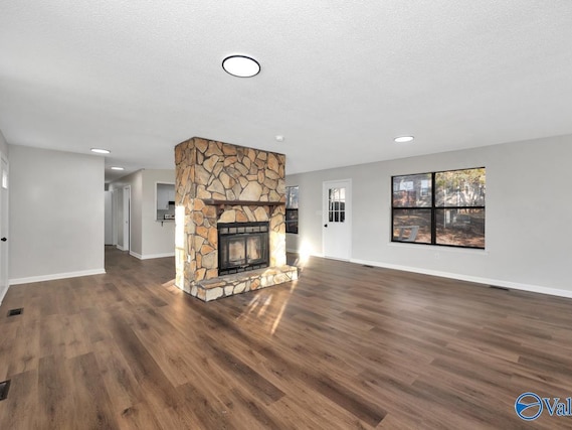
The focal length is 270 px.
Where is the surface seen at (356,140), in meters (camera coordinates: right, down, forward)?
(1.10, -1.16, 4.23)

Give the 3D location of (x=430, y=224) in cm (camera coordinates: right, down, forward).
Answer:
(288, 18, 532)

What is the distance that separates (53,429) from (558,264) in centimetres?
580

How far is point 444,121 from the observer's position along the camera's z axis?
3.27 m

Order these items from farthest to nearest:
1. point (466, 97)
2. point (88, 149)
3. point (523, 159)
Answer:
point (88, 149)
point (523, 159)
point (466, 97)

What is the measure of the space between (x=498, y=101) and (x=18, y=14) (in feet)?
12.3

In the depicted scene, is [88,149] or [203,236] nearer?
[203,236]

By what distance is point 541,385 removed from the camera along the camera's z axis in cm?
191

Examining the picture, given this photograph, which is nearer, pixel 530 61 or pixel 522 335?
pixel 530 61

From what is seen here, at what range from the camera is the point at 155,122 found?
3.42 meters

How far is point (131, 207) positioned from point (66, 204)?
2.87m

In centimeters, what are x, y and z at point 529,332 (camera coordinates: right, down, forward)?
(252, 122, 273)

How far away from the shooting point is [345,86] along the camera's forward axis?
2372 millimetres

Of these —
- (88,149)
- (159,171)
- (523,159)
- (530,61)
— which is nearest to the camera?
(530,61)

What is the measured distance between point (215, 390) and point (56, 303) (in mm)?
3218

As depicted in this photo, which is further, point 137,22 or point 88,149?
point 88,149

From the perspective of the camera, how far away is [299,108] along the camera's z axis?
2.91m

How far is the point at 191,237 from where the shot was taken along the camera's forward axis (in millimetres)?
4159

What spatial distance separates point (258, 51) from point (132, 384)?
2.50 m

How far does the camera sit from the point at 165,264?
6.54 m

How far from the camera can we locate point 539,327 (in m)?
2.84

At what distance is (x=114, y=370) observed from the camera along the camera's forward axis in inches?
87.5

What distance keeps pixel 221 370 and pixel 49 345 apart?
175 centimetres
